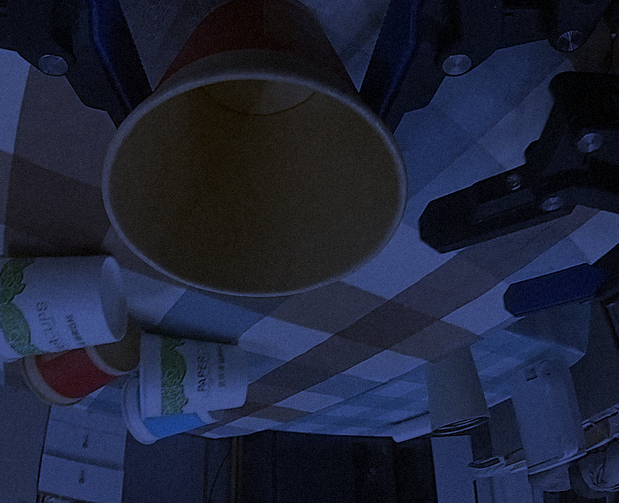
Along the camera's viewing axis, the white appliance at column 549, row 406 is 28 inches out.
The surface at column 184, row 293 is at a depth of 11 inches.
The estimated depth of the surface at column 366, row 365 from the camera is 16 inches.
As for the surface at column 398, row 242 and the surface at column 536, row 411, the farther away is the surface at column 536, row 411.
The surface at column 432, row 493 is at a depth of 116 inches.
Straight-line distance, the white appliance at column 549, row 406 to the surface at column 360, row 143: 34 inches.
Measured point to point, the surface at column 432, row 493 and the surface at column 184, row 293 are 140 inches apart.
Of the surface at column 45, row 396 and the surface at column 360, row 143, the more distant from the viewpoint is the surface at column 45, row 396.
